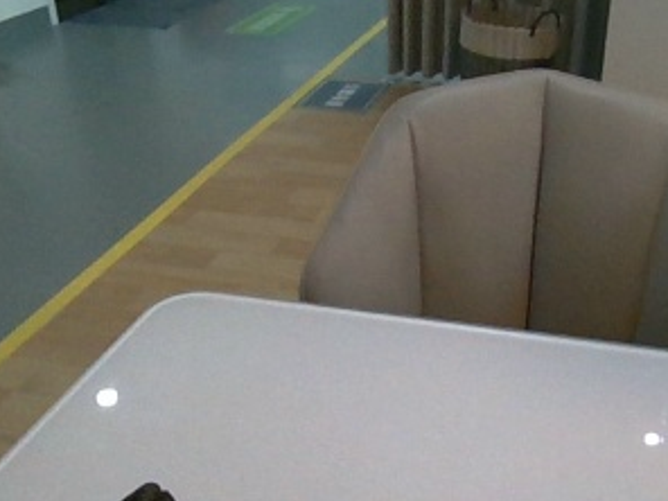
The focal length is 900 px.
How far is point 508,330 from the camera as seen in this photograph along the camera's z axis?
0.857 m

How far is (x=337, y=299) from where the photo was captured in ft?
3.032

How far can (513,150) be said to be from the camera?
89.5cm

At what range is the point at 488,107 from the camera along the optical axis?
894 mm

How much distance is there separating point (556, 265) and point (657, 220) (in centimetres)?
11.2

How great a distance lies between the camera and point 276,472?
2.197 feet

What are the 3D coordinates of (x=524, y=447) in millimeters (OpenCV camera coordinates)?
(149, 154, 684)

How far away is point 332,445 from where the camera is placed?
0.699 metres

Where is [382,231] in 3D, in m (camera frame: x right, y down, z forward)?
(0.051, -0.018, 0.916)

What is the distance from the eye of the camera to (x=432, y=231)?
36.30 inches

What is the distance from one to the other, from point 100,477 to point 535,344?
40.1 centimetres

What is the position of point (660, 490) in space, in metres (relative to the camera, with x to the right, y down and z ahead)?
(0.239, 0.176, 0.625)

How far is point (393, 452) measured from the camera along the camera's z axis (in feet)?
2.248

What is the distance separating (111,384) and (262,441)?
6.26 inches

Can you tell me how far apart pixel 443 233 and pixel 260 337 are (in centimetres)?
21.4

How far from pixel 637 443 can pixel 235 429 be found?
32.1 cm

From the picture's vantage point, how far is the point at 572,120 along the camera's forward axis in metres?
0.878
